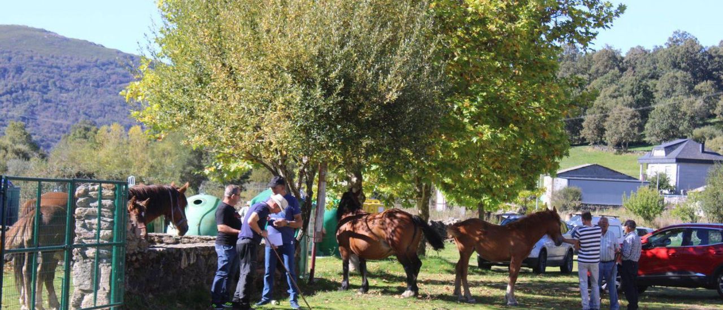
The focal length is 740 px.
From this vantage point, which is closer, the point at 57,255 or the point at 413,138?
the point at 57,255

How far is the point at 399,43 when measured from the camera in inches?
516

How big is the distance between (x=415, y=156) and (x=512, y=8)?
5533mm

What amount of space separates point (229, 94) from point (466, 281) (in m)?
5.79

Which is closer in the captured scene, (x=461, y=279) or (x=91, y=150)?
(x=461, y=279)

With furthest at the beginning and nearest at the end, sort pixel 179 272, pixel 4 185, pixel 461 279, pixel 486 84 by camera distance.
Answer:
pixel 486 84 → pixel 461 279 → pixel 179 272 → pixel 4 185

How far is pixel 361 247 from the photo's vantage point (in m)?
14.3

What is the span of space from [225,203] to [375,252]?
412 cm

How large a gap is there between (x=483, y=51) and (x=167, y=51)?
7086 millimetres

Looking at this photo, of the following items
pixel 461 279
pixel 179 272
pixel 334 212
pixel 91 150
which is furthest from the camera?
pixel 91 150

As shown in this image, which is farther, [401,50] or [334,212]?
[334,212]

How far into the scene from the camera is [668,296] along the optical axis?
18.0 metres

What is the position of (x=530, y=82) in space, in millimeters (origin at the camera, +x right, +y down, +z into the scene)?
(4122, -1775, 18047)

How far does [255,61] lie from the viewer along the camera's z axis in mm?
12094

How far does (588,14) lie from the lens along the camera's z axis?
19422 millimetres

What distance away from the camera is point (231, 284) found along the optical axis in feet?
41.0

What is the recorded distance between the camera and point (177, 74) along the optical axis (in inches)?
545

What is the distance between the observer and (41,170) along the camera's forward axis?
1868 inches

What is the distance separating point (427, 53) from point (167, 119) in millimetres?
5065

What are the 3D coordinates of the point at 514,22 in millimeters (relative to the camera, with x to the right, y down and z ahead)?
(3580, -3091, 17297)

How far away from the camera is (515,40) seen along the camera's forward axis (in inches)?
672

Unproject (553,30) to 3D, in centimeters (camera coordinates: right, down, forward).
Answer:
(497, -322, 1914)

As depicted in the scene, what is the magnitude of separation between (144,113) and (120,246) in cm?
729
